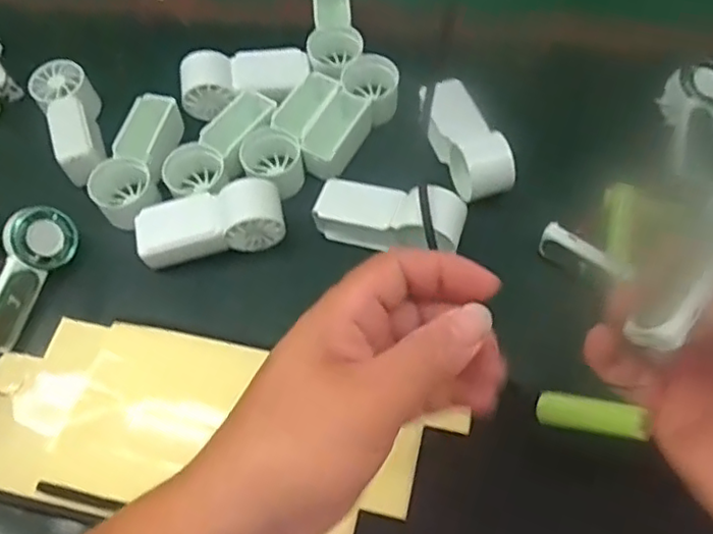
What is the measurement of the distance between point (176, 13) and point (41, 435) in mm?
344

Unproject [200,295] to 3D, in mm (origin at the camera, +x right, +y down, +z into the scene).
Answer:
(-106, 19, 439)

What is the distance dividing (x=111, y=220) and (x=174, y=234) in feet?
0.16

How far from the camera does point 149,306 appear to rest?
42.7 cm

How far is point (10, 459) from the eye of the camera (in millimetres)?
366

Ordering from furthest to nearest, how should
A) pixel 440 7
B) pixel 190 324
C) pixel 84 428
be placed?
pixel 440 7 → pixel 190 324 → pixel 84 428

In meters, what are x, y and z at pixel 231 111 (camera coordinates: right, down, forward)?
(-0.086, -0.107, 0.444)

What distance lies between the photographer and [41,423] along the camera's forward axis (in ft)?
1.22

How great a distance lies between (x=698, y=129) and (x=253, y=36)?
1.124ft

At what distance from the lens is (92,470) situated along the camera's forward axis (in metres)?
0.36

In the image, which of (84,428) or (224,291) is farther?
(224,291)

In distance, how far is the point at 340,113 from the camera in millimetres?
456

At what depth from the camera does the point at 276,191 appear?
16.64 inches

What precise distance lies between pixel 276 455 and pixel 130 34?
43.6cm

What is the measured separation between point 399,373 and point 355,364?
0.052ft

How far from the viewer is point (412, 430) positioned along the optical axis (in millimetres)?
353

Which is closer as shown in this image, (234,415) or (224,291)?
(234,415)

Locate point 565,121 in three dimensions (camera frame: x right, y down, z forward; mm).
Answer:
(172, -119, 531)

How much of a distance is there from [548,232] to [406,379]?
0.21 meters

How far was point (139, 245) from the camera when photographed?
1.350 ft

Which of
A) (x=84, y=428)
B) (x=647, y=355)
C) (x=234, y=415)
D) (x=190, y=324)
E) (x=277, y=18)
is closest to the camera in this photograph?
(x=234, y=415)

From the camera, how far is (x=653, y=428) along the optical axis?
0.916 ft

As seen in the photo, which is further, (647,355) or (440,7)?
(440,7)
